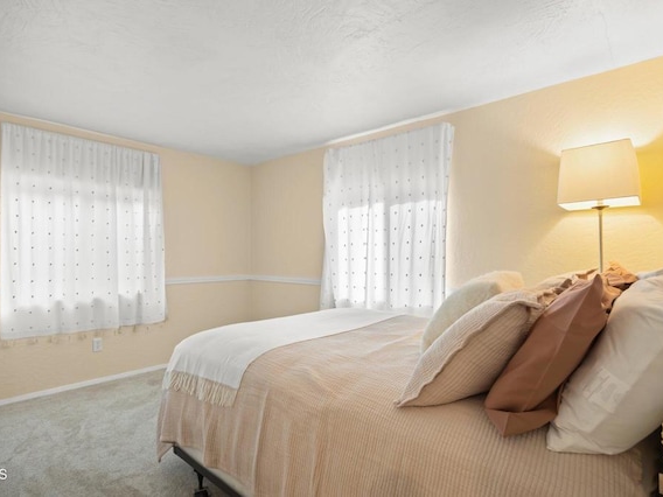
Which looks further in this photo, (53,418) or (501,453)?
(53,418)

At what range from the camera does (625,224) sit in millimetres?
2301

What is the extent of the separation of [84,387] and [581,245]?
422 cm

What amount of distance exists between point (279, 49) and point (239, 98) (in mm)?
780

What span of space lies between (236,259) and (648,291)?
167 inches

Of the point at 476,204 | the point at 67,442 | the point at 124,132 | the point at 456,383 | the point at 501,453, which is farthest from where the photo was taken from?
the point at 124,132

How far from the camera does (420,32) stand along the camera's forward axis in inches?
77.1

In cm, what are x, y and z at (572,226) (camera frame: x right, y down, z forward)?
(164, -15, 248)

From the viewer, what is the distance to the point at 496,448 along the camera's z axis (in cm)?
96

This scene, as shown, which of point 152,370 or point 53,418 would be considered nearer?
point 53,418

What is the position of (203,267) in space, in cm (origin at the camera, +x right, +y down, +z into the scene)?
(-152, 23, 433)

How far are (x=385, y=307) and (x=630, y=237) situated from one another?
1.84 m

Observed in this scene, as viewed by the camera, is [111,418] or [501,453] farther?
[111,418]

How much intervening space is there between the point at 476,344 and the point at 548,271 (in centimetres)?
187

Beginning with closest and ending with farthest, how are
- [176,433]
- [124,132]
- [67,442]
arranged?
[176,433], [67,442], [124,132]

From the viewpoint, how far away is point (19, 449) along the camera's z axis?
88.2 inches

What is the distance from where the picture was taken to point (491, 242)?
9.31 ft

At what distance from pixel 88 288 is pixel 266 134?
2.21m

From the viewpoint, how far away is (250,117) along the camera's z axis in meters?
3.14

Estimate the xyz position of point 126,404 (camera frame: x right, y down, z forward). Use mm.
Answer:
(-1657, 1260, 2938)

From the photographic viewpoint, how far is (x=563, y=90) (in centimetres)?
254

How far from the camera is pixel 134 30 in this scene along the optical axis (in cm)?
190

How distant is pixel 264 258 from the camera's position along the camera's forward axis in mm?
4646
